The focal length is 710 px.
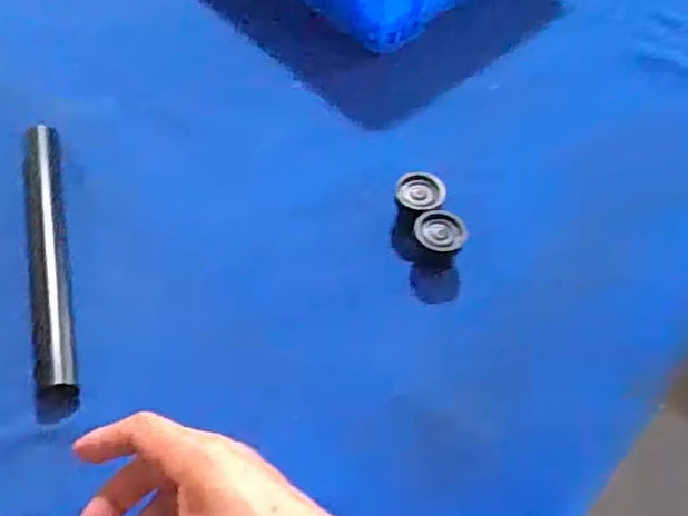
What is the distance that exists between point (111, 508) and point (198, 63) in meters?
0.415

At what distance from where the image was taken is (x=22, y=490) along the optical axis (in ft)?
1.370

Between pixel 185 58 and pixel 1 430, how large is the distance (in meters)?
0.365

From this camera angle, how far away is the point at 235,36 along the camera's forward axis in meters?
0.653

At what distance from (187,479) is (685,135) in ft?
1.572

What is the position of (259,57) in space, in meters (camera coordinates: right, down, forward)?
(-0.077, -0.184, 0.649)

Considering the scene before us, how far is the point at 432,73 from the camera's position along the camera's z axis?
630 mm

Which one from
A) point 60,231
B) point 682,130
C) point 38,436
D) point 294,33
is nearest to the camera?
point 38,436

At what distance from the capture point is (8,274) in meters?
0.534

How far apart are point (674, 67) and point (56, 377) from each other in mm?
532

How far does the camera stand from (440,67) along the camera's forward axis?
626 millimetres

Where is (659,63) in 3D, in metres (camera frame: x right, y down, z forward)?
(0.268, -0.165, 0.603)

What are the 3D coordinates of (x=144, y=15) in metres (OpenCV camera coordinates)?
(-0.184, -0.224, 0.655)

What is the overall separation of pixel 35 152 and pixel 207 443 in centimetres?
30.6

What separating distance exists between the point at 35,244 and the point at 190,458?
0.785ft

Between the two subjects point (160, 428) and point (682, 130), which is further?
point (682, 130)

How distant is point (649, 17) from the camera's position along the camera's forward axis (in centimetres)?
60.7

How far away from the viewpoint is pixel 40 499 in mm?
418

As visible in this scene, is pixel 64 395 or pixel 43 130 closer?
pixel 64 395

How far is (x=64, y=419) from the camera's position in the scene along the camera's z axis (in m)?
0.446

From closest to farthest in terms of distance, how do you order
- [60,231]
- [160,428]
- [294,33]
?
1. [160,428]
2. [60,231]
3. [294,33]

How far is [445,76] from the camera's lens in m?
0.628

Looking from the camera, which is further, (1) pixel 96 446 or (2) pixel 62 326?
(2) pixel 62 326
